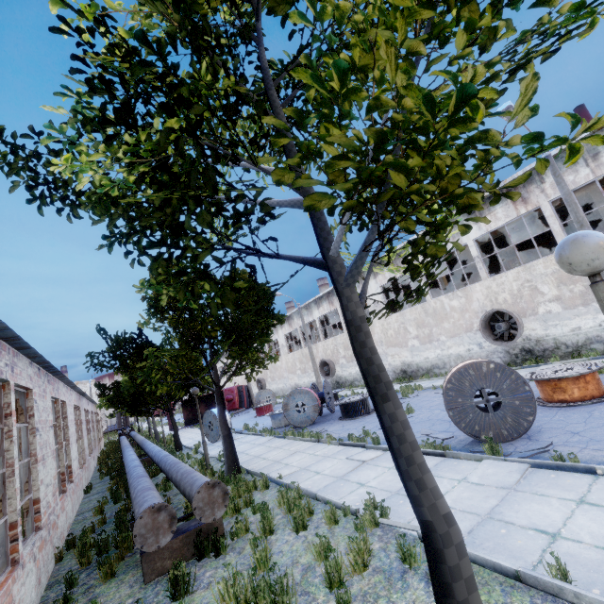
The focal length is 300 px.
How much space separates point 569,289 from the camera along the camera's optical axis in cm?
1520

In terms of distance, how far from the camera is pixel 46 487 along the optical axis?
7691 mm

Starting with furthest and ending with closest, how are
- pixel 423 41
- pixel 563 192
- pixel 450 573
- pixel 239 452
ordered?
pixel 239 452 > pixel 563 192 > pixel 450 573 > pixel 423 41

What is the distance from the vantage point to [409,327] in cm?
2344

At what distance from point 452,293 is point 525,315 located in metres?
4.33

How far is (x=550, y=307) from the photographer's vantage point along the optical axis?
1591 cm

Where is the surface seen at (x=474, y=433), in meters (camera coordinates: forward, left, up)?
(7.90, -4.50, -3.44)

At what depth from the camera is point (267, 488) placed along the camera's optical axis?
8.77 metres

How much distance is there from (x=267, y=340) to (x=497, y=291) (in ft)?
46.6

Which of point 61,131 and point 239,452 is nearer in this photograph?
point 61,131

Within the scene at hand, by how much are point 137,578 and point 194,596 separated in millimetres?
1923

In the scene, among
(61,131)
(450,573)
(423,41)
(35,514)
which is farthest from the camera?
(35,514)

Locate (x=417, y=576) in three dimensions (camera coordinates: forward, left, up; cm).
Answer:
(411, -157, -373)

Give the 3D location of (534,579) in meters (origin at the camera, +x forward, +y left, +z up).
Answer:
(3.46, -2.67, -3.19)

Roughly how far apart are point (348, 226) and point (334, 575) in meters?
5.25

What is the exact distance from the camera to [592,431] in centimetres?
697

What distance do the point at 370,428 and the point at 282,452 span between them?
3.76m

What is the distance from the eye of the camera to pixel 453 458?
755 centimetres

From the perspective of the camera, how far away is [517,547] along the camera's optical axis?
4137 mm

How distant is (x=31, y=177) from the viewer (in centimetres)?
391

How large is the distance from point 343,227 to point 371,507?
574cm

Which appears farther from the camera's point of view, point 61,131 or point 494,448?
point 494,448

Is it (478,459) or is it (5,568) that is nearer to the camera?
(5,568)
